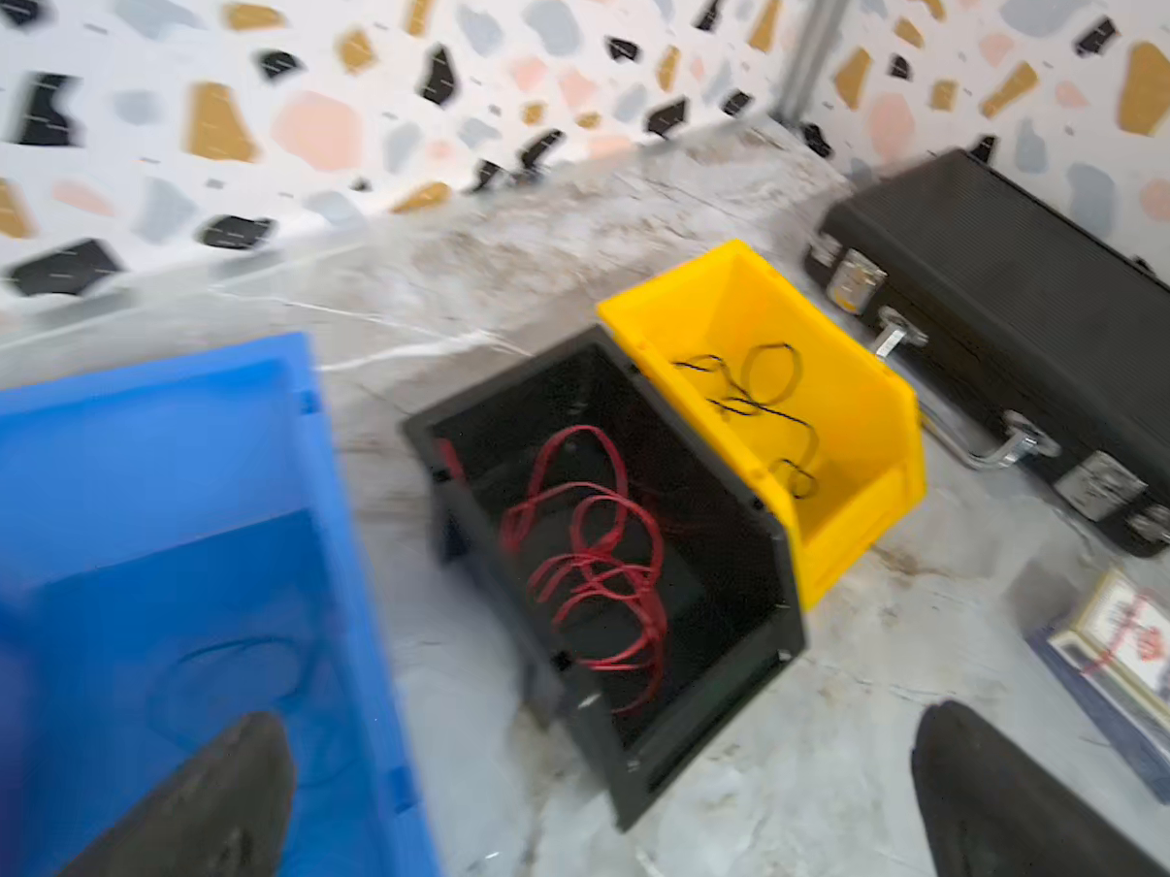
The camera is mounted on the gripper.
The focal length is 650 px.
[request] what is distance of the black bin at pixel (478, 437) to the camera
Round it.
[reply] 33cm
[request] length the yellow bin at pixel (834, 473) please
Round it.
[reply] 18cm
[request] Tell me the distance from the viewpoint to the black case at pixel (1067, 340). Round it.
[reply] 43cm
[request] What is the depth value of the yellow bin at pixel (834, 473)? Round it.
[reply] 39cm
